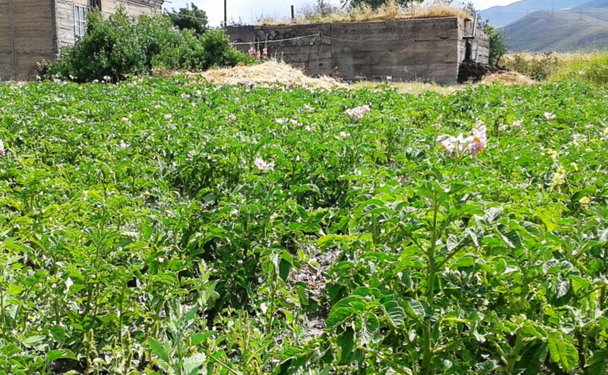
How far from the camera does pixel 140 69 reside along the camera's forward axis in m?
19.1

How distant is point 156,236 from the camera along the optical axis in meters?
2.94

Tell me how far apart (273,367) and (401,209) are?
0.87 m

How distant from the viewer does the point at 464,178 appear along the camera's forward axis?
8.35 feet

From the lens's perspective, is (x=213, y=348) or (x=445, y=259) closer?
(x=445, y=259)

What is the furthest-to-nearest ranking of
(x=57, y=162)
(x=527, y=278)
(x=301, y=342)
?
(x=57, y=162)
(x=301, y=342)
(x=527, y=278)

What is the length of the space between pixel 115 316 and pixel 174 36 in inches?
789

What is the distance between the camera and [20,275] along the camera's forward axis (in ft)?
8.15

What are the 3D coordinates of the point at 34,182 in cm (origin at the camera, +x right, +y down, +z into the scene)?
(-161, -3, 390)

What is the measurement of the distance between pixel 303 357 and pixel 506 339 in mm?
769

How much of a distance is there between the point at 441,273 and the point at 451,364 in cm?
29

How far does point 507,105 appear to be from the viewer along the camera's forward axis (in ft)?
25.1

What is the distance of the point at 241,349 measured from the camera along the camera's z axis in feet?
7.89

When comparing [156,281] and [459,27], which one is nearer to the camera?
[156,281]

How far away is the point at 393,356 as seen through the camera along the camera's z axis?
1.96m

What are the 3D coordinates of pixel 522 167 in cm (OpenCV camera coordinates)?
(126, -11, 359)

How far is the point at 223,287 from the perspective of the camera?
3013 mm

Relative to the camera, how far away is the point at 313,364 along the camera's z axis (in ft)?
6.59

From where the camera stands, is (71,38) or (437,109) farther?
(71,38)

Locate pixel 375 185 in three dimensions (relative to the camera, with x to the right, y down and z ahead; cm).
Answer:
(31, -1, 275)

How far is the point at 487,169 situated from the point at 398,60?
67.1ft

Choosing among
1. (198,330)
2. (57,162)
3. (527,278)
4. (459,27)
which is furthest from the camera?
(459,27)

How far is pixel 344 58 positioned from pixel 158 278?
72.4 ft
